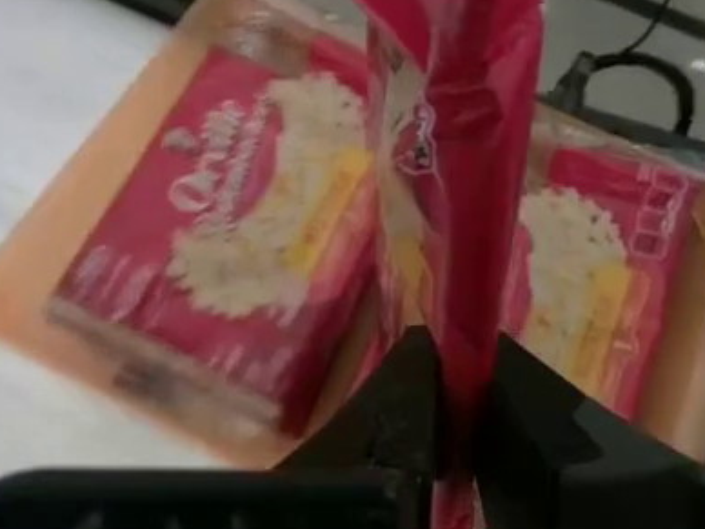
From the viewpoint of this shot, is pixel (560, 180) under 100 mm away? No.
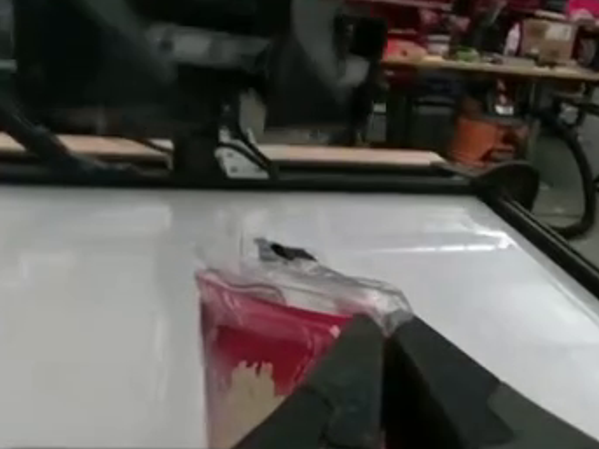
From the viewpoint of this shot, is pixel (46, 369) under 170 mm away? No.
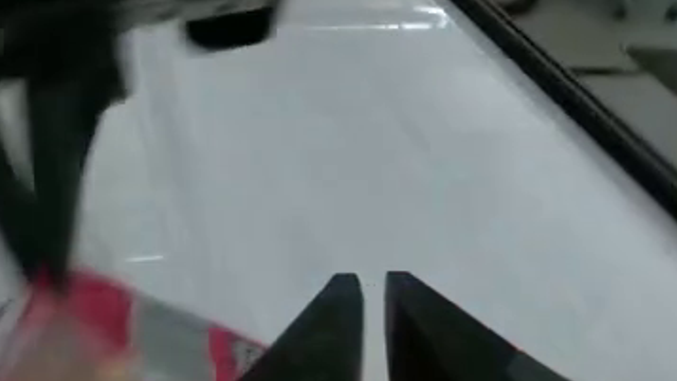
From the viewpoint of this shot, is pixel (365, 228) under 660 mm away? Yes.
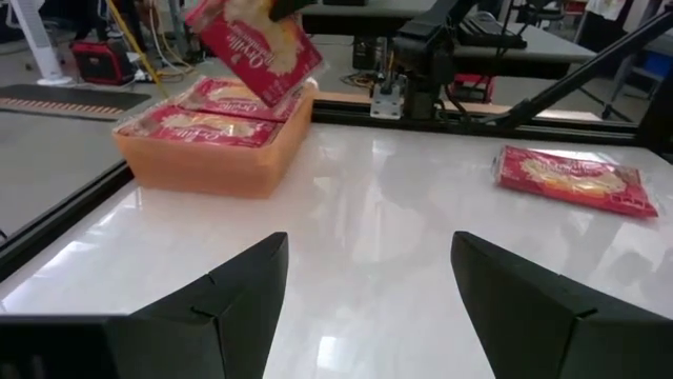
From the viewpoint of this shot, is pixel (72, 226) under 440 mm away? Yes.
